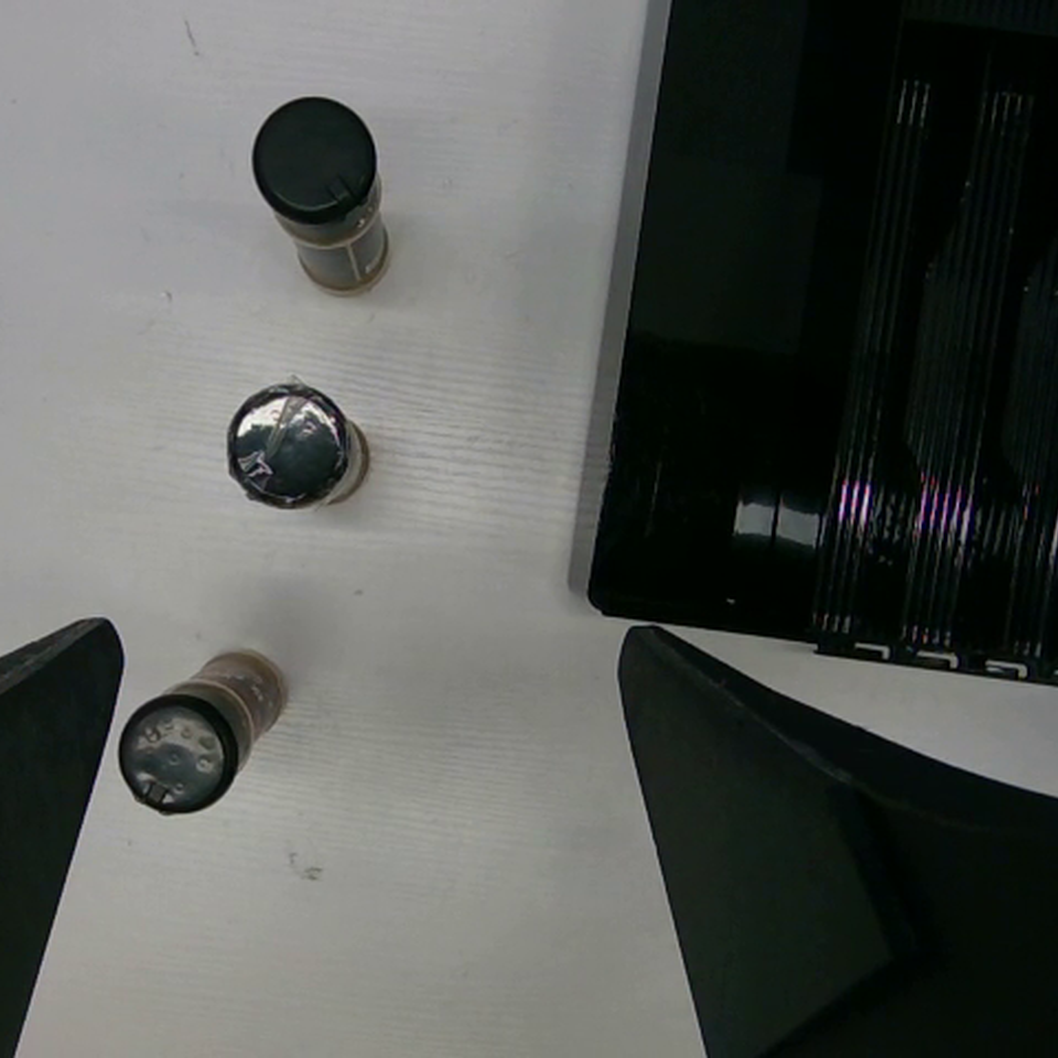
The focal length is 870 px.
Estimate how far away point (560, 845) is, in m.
0.389
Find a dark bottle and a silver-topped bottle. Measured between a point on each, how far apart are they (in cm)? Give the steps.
Dark bottle: at (197, 735), depth: about 28.5 cm
Silver-topped bottle: at (294, 446), depth: about 28.1 cm
Difference in the image plane: about 10.0 cm
Depth difference = 28.5 - 28.1 = 0.4 cm
Distance = sqrt(difference in the image plane^2 + depth difference^2) = sqrt(10.0^2 + 0.4^2) = 10.0 cm
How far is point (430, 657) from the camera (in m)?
0.388
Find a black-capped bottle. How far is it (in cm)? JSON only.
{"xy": [320, 195], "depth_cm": 27.9}
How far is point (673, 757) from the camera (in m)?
0.123
